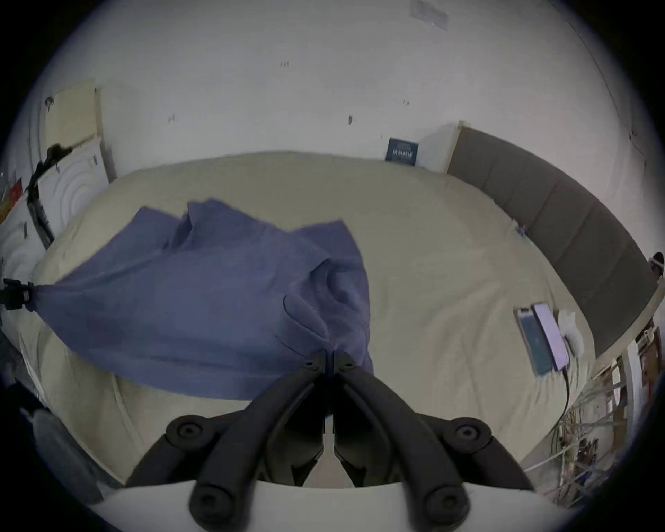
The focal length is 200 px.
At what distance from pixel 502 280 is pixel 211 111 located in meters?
1.343

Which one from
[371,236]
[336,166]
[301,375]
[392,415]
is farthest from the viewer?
[336,166]

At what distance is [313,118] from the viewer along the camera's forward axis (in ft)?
2.618

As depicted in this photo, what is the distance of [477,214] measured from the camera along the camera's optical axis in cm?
49.3

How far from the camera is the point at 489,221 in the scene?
0.474 metres

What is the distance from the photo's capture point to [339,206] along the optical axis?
1.346 ft

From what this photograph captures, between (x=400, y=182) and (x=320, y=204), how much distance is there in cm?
34.5

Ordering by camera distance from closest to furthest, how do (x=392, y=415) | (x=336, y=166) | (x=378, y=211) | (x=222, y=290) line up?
(x=392, y=415) < (x=222, y=290) < (x=378, y=211) < (x=336, y=166)

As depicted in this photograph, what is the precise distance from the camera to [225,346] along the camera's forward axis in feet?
0.489

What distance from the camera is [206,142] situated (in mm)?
798

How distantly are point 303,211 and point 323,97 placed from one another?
30.81 inches

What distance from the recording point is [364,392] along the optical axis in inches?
2.65

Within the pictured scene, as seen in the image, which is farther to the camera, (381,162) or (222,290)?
(381,162)

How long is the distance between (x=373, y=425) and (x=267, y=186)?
1.637 ft

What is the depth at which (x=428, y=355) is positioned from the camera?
20.8 cm

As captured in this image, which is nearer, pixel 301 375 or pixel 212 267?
pixel 301 375

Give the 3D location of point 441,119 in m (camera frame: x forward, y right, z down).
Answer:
(0.773, 0.598, -0.805)

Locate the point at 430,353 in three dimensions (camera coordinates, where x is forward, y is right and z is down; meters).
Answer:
(0.210, 0.121, 0.108)

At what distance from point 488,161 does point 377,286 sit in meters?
0.868

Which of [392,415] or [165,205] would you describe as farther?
[165,205]

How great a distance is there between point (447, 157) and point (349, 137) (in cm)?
59.0

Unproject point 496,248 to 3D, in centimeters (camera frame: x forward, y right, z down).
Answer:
(38.2, 41.1, -4.4)

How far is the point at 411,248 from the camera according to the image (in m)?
0.340
